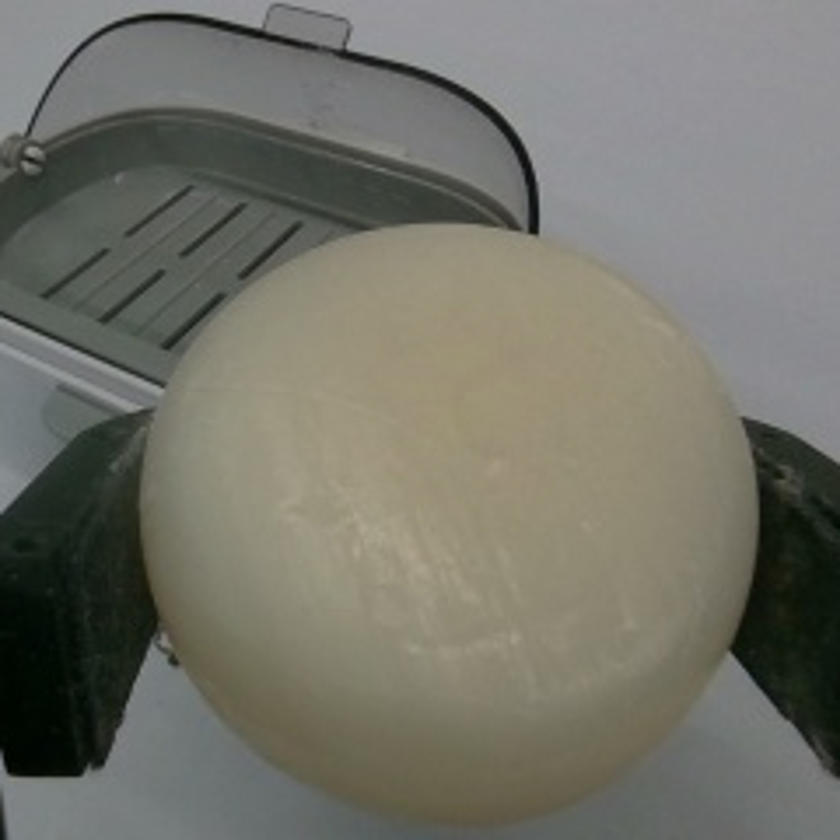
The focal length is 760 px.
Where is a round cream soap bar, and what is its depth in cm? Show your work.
Location: (446, 484)
Edge pixels: (231, 303), (662, 734)
Apparent size = √((662 - 231)² + (734 - 303)²) = 610 px
Real size ≈ 5.6 cm
Distance = focal length · real size / apparent size = 760 · 5.6 / 610 = 7.0 cm
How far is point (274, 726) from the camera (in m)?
0.063
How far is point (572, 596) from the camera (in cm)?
6.2
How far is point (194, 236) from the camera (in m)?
0.179
